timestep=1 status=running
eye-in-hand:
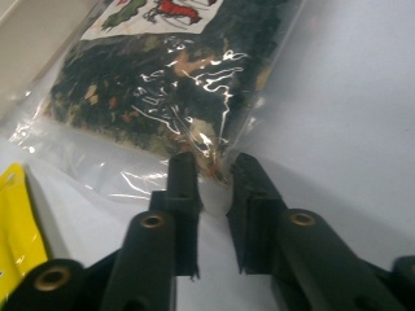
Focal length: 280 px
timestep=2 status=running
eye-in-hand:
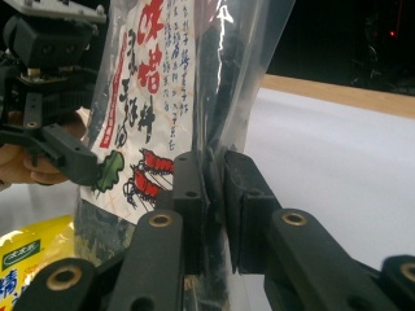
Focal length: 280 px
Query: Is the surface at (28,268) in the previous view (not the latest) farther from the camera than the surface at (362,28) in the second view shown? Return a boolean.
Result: False
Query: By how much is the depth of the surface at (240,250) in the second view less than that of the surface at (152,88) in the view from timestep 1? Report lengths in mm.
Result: 30mm.
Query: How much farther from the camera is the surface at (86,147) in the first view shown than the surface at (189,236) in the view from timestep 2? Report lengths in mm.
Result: 94mm.
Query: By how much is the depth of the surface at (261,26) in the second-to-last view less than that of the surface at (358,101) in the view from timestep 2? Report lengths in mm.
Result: 309mm.
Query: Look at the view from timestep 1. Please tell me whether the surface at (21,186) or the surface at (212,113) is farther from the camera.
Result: The surface at (21,186).
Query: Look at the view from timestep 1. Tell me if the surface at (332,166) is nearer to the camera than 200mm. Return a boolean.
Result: True
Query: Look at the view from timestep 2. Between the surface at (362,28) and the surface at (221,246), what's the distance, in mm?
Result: Approx. 1795mm.
